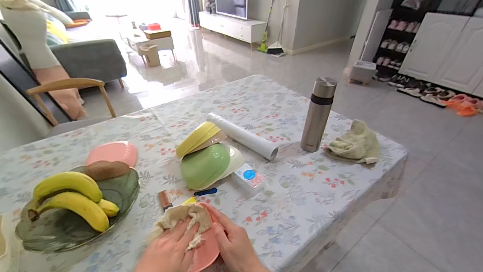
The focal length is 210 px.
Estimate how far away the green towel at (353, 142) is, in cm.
68.6
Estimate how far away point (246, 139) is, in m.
0.69
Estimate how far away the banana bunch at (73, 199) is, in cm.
47.5
